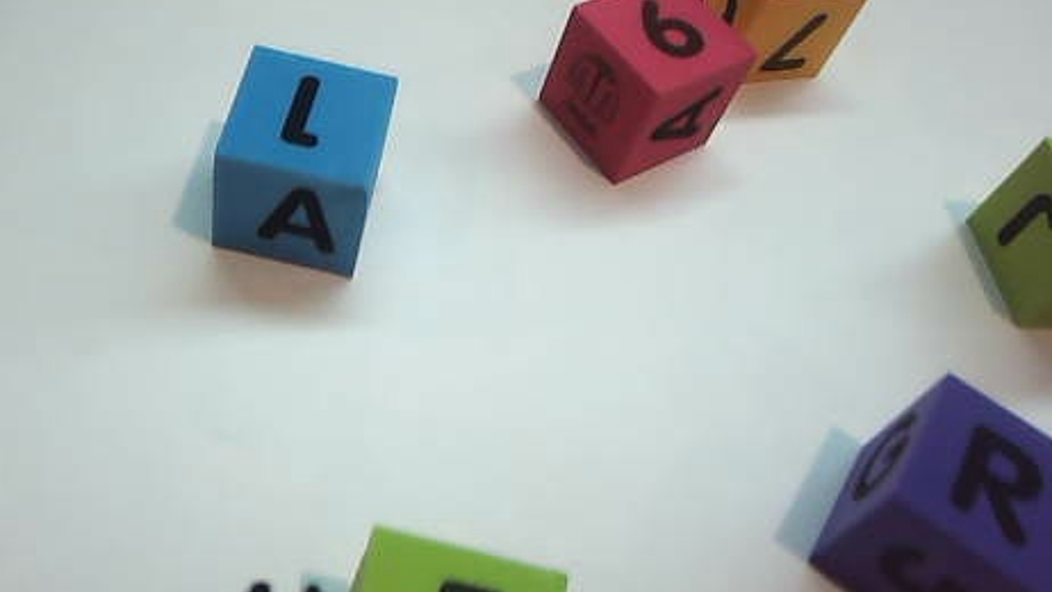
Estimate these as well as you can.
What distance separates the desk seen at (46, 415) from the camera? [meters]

0.313 m, roughly.

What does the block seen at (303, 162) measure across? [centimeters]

5.0 cm wide.

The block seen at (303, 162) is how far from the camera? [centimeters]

Approximately 32.1 cm.

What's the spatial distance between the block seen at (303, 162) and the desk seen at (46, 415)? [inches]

About 4.3 in, straight-line.

